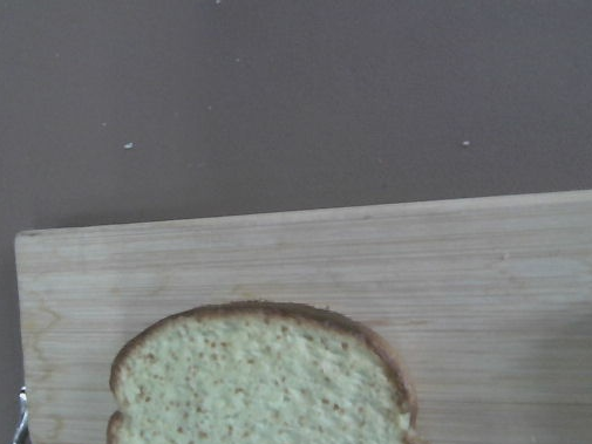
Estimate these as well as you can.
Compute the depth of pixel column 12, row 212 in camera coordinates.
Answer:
Roughly 24.2 centimeters.
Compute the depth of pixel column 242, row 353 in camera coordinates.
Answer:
Roughly 17.7 centimeters.
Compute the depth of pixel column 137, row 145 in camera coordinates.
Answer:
Roughly 22.5 centimeters.
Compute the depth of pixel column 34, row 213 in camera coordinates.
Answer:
Roughly 23.9 centimeters.
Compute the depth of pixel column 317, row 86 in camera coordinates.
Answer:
Roughly 20.5 centimeters.
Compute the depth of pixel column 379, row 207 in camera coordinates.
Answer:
Roughly 18.2 centimeters.
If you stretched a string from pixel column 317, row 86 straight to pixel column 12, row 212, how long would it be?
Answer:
14.7 centimeters or so.
